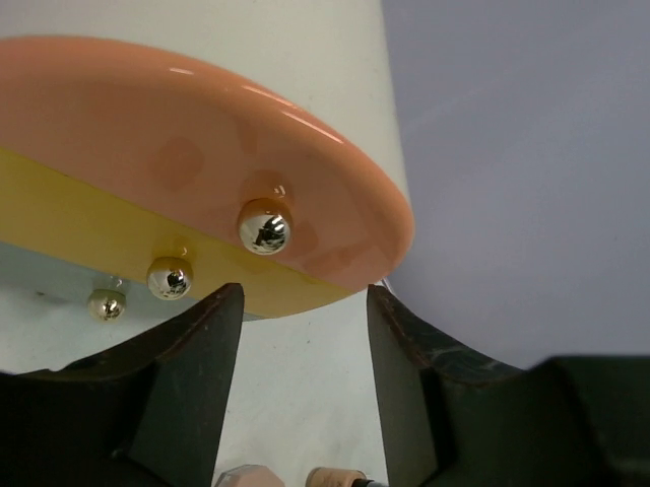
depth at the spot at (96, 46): 111 mm
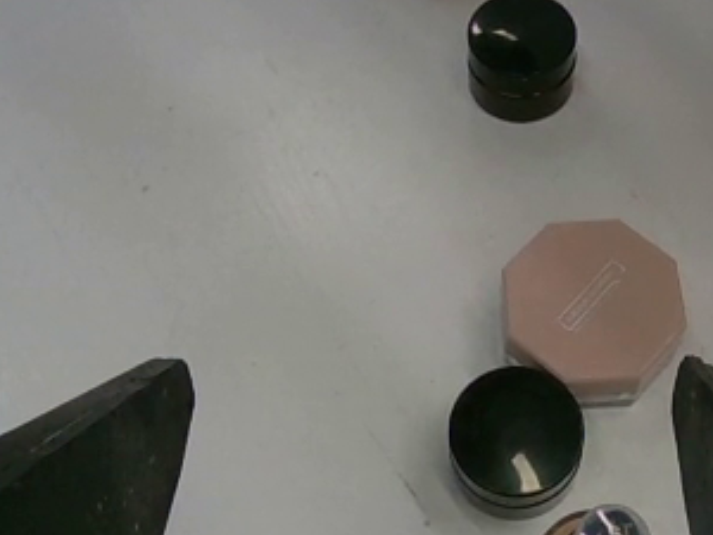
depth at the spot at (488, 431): 303 mm
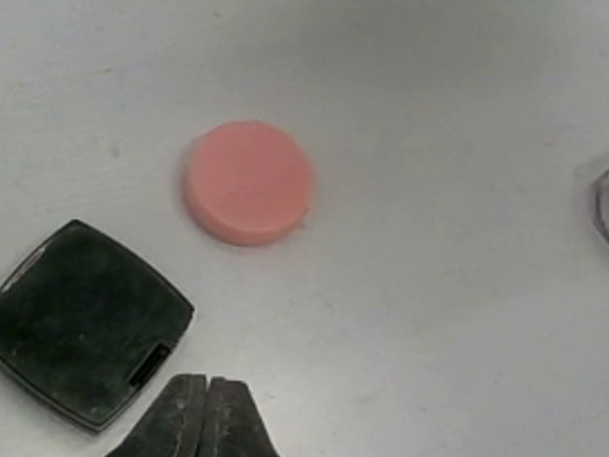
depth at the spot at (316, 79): 435 mm
